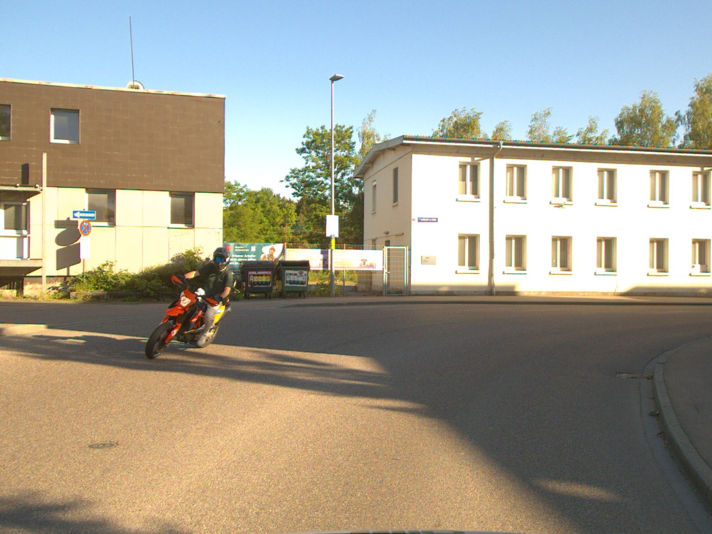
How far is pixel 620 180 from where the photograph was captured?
32919mm

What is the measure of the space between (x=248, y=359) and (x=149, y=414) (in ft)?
13.9

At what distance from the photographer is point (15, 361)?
33.5 ft

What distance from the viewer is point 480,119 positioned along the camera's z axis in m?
64.4

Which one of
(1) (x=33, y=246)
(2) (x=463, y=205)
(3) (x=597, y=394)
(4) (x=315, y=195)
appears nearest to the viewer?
(3) (x=597, y=394)

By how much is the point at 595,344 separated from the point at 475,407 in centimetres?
786

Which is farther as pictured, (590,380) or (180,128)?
(180,128)

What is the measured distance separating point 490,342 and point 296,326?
4.63 meters

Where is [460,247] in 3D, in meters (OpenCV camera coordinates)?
(4.69, -0.82, 32.07)

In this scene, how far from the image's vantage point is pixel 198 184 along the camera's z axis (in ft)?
93.0

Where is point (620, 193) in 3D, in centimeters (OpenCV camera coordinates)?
(1220, -324, 3290)

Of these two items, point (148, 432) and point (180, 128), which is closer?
point (148, 432)

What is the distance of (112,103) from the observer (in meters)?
27.4

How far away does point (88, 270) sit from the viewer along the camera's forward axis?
27265mm

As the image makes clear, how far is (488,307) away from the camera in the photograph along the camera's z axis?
25.9m

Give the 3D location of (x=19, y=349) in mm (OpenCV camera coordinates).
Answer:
(-5258, 1236, 11332)

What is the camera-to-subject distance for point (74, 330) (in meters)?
14.3

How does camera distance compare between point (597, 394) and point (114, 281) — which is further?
point (114, 281)

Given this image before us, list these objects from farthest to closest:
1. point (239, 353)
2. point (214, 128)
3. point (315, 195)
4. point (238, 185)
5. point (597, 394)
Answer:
1. point (315, 195)
2. point (238, 185)
3. point (214, 128)
4. point (239, 353)
5. point (597, 394)

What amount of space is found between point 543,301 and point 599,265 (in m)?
5.80

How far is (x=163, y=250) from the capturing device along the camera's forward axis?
2805 cm

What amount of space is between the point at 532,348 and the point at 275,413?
311 inches

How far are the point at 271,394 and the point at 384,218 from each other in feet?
93.9
